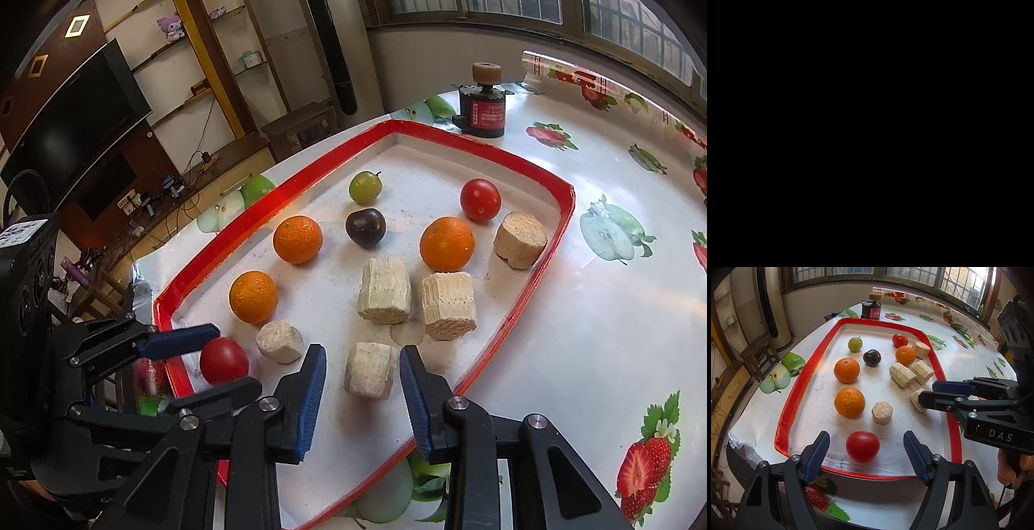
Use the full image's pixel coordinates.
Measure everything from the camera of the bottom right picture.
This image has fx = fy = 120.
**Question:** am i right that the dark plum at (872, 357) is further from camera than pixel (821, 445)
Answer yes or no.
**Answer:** yes

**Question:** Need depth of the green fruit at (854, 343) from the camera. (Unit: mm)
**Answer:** 205 millimeters

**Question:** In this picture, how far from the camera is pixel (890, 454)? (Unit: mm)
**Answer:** 128 millimeters

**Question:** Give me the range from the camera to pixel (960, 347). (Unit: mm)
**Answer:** 305 millimeters

